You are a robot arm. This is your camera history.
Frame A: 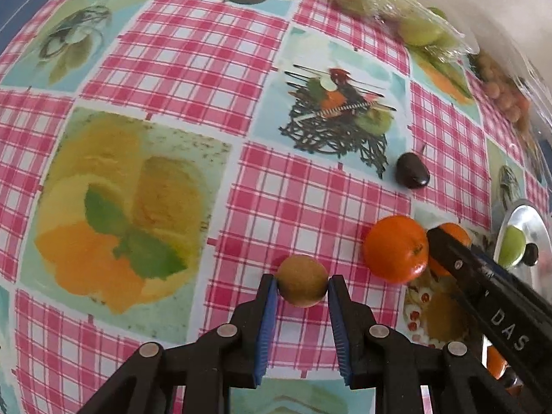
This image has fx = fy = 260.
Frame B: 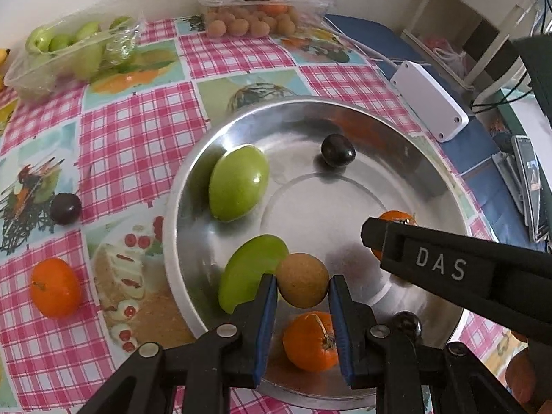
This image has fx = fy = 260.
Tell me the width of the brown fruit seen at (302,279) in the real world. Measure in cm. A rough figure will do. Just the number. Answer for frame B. 3
